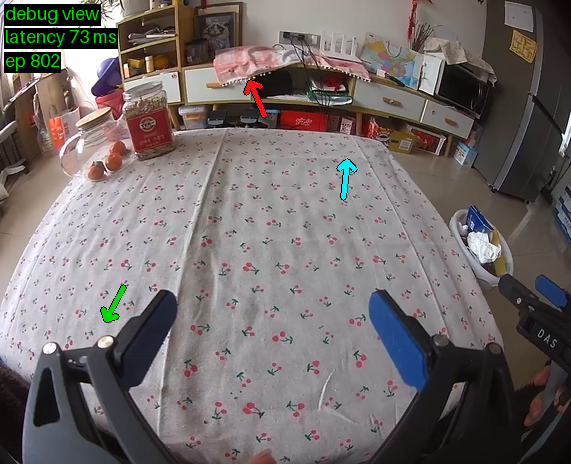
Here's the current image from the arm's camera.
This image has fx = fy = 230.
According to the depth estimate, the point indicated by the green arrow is 17.8 cm from the camera.
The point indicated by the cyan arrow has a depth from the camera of 42.4 cm.
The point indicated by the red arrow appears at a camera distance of 99.3 cm.
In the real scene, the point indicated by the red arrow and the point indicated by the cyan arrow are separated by 90.0 cm, point to point.
